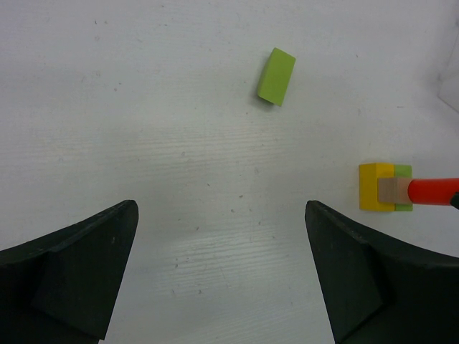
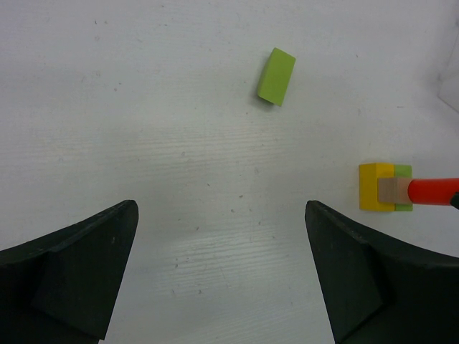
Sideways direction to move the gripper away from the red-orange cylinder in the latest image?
left
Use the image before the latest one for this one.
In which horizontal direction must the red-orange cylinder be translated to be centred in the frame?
left
